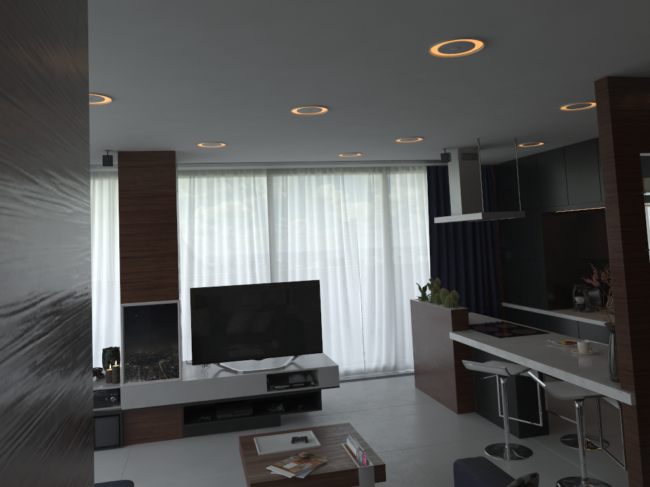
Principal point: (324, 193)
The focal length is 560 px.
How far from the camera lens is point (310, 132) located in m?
4.56

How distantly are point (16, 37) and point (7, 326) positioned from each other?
28 centimetres

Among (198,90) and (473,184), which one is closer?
(198,90)

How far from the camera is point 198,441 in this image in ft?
15.8

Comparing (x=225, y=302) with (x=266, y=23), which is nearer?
(x=266, y=23)

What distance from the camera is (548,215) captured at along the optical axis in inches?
253

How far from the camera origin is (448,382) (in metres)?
5.39

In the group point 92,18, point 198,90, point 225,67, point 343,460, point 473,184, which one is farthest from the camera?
point 473,184

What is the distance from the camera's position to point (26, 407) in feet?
1.85

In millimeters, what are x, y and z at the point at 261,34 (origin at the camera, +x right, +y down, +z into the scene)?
(-266, -662, 2334)

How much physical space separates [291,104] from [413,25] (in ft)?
4.55

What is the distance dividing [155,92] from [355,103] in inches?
48.7

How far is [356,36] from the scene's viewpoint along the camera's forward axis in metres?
2.41

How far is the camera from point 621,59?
2934 mm

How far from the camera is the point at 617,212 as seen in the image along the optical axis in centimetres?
318

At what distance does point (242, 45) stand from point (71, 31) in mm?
1676

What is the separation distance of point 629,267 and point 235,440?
3.44 m

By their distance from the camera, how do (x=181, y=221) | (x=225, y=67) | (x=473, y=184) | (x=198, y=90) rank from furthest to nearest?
(x=181, y=221) > (x=473, y=184) > (x=198, y=90) > (x=225, y=67)

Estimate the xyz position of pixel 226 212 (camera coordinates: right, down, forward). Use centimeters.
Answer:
(-118, 23, 669)

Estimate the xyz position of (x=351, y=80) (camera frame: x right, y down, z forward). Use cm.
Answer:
(15, -62, 309)

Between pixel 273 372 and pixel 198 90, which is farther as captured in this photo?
pixel 273 372

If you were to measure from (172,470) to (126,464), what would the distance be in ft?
1.45

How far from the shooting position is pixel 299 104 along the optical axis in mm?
3574
